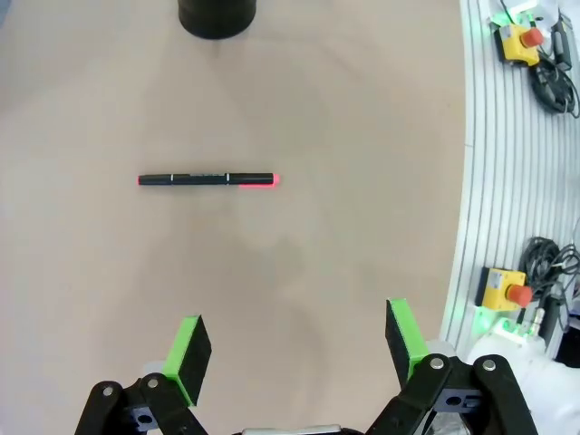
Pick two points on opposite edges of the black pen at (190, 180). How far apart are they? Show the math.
True size ≈ 13.4 cm
Edges: (138, 180), (278, 180)
Size in the image = 278 − 138 = 140 px
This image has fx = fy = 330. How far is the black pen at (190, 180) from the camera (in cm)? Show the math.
Distance from the camera = focal length × true size / size in the image = 330 × 13.4 / 140 = 31.6 cm
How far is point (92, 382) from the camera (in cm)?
29.2
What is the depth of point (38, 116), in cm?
25.7
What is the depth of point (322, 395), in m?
0.35
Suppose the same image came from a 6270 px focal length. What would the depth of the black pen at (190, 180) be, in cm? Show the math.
Distance from the camera = focal length × true size / size in the image = 6270 × 13.4 / 140 = 600.1 cm
